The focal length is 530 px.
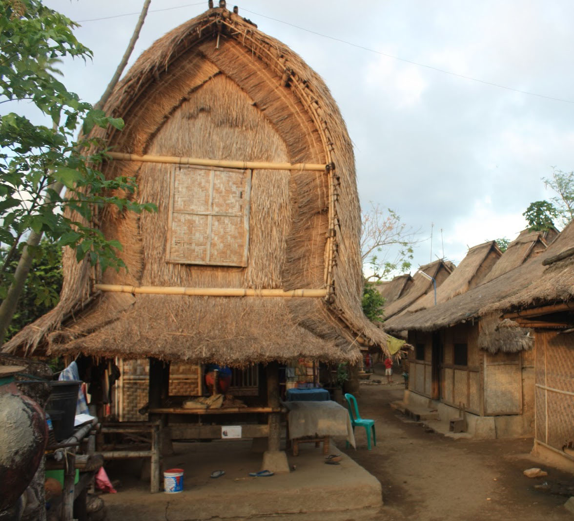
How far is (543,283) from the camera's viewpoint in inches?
260

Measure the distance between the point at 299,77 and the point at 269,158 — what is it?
3.67 feet

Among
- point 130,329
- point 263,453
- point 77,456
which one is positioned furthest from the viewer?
point 263,453

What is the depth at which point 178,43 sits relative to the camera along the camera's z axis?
6.95m

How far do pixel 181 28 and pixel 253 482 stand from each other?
5862 millimetres

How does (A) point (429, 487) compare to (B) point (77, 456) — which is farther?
(A) point (429, 487)

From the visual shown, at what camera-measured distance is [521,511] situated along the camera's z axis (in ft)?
20.5

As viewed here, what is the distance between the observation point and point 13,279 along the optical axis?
158 inches

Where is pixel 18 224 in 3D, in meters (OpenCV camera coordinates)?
(-1.85, -0.25, 3.68)

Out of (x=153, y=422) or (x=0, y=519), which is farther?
(x=153, y=422)

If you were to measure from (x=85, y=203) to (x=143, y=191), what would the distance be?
2.21 meters

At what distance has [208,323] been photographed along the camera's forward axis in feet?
20.6

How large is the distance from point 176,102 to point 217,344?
11.0 ft

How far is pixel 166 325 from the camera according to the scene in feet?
20.2

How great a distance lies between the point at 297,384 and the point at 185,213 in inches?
309

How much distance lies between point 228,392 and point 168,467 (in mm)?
2227

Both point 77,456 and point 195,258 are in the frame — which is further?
point 195,258

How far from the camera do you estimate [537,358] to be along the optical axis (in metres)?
8.57

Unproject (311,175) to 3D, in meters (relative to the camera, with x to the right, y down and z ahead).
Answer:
(0.32, -1.13, 7.11)

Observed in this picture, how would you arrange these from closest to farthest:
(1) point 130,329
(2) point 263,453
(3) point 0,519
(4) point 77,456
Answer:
(3) point 0,519
(4) point 77,456
(1) point 130,329
(2) point 263,453

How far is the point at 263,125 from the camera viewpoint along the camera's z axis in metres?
7.27

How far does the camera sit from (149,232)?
6762 mm

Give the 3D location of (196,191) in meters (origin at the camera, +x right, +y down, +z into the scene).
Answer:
(-1.18, -0.90, 6.97)
